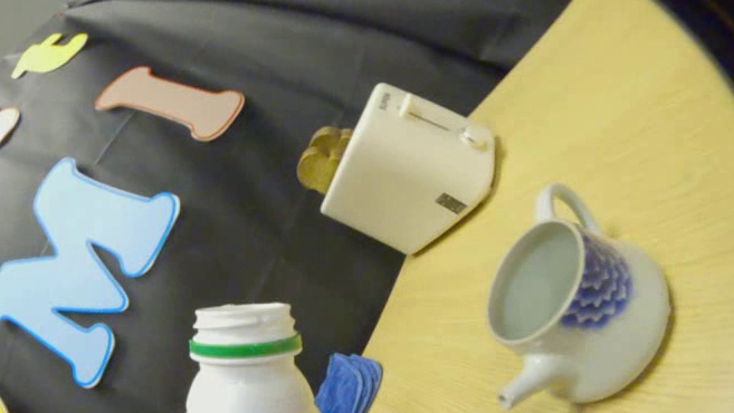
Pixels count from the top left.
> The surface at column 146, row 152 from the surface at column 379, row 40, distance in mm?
474 millimeters
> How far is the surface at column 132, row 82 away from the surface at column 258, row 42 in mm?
281 millimeters
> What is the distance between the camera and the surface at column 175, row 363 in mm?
412 millimeters
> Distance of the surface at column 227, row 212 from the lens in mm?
526 millimeters
